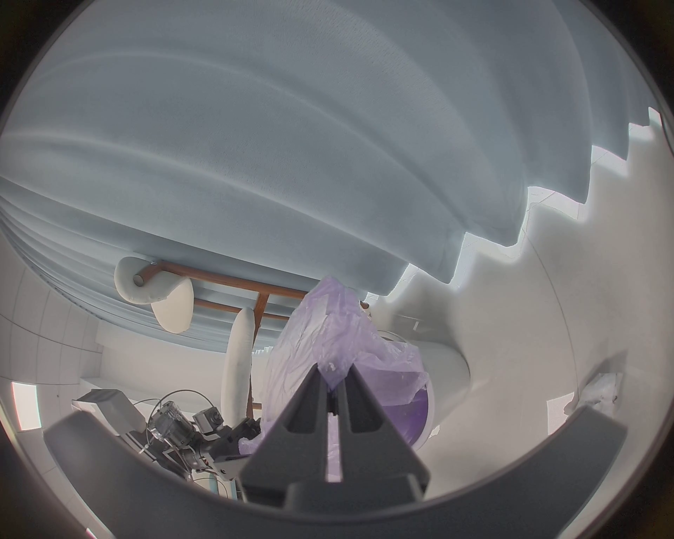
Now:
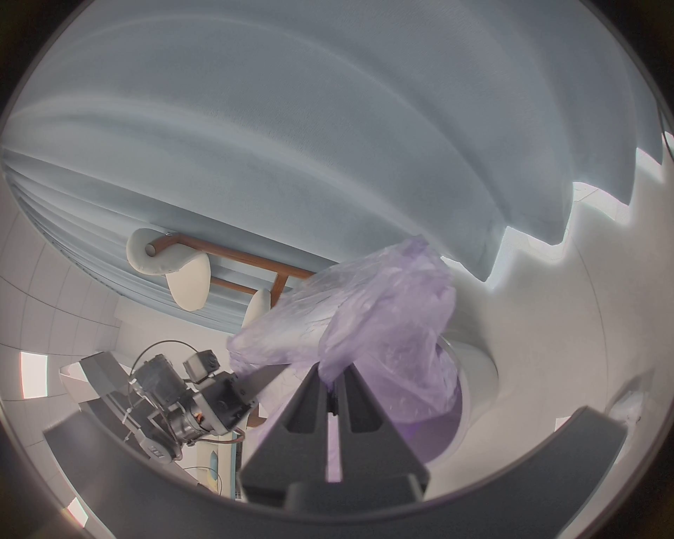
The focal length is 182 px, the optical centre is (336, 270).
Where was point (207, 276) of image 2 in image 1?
[191, 300]
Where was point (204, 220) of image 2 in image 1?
[186, 247]
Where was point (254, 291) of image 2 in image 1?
[238, 309]
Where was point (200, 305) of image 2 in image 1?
[185, 327]
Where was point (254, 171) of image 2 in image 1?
[232, 203]
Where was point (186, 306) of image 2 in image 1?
[171, 329]
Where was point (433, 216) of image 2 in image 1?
[391, 235]
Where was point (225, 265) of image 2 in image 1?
[207, 286]
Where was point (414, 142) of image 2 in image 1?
[371, 174]
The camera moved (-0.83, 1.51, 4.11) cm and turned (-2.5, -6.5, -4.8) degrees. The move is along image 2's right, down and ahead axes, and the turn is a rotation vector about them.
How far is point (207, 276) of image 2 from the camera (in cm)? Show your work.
In image 1: (191, 300)
Lens distortion: too large to triangulate
Estimated depth: about 55.4 cm
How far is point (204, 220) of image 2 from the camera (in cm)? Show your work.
In image 1: (186, 247)
Lens distortion: too large to triangulate
Estimated depth: about 35.5 cm
